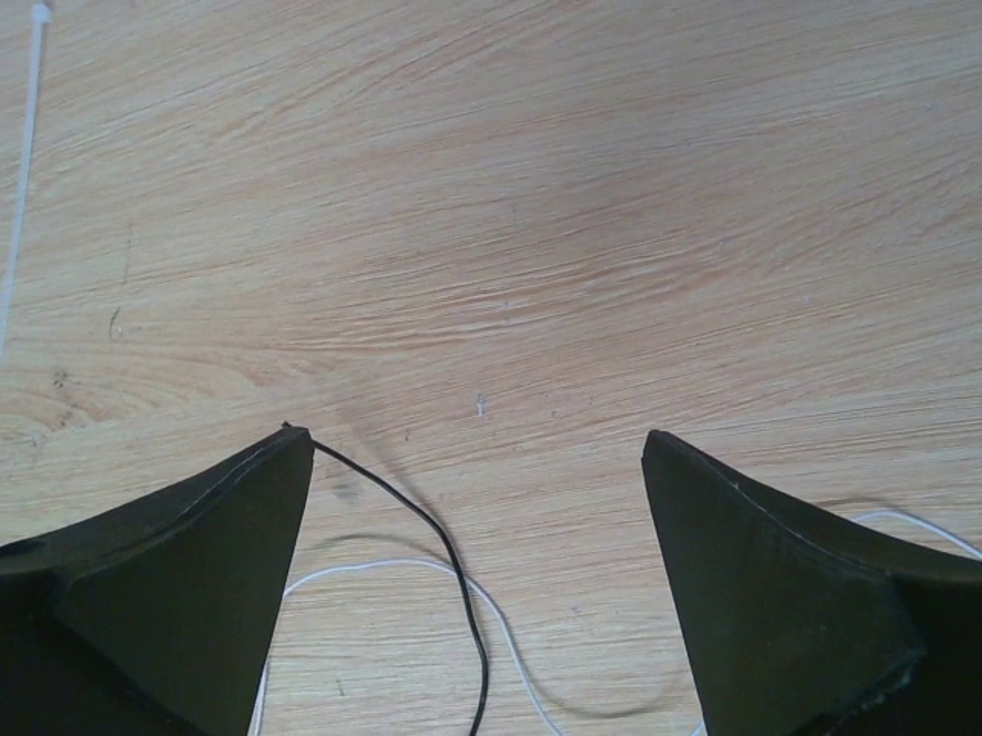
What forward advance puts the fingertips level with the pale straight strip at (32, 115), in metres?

0.221 m

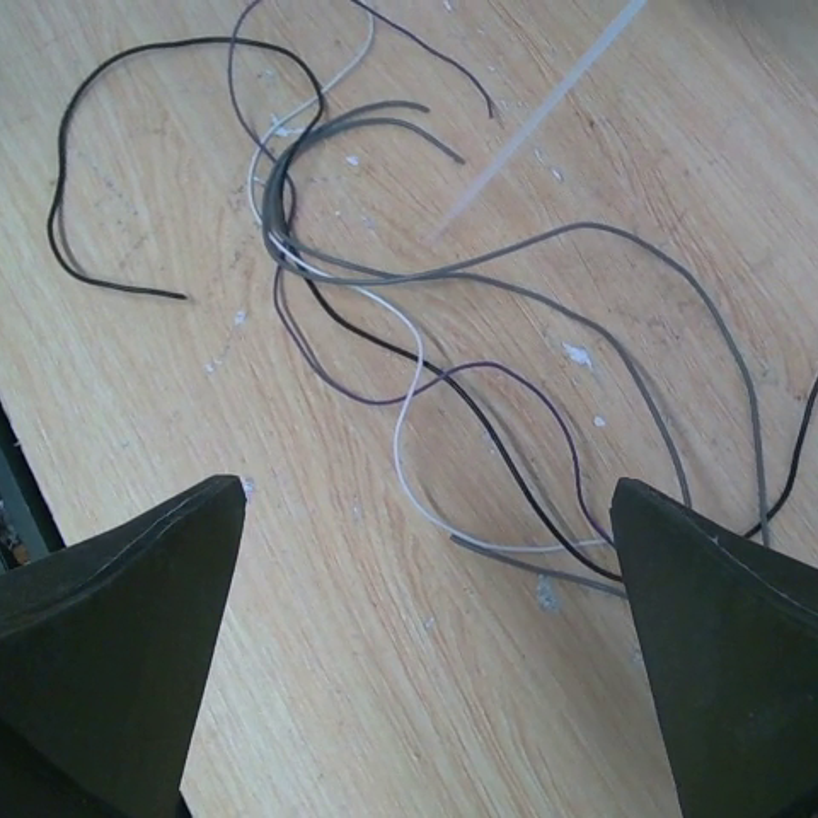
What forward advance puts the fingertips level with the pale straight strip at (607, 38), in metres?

0.343 m

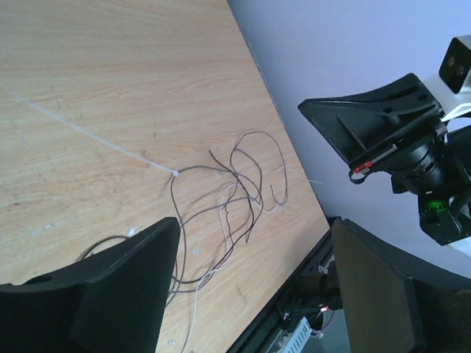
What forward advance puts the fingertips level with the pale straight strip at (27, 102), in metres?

0.257 m

